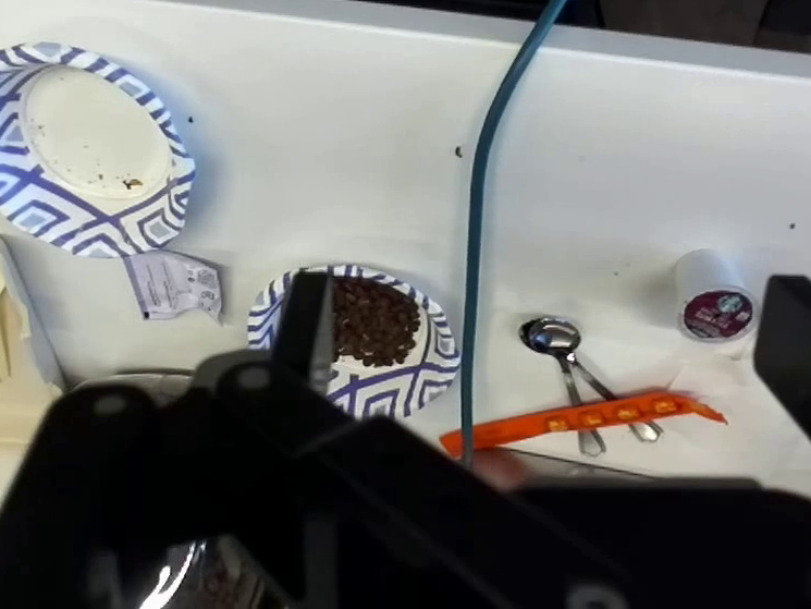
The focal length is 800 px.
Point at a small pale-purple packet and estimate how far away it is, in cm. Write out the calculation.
Location: (174, 284)
Edges: (131, 285), (221, 286)
Apparent size = √((221 - 131)² + (286 - 285)²) = 90 px
Real size ≈ 7.0 cm
Distance from the camera = focal length · real size / apparent size = 800 · 7.0 / 90 = 62.2 cm
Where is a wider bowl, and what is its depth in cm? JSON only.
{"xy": [5, 141], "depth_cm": 51.8}
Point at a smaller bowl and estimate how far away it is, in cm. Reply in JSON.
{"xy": [398, 386], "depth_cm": 59.2}
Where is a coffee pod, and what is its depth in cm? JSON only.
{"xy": [707, 294], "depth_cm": 48.1}
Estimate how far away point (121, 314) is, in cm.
61.6
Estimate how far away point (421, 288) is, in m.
0.563
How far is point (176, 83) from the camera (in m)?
0.498
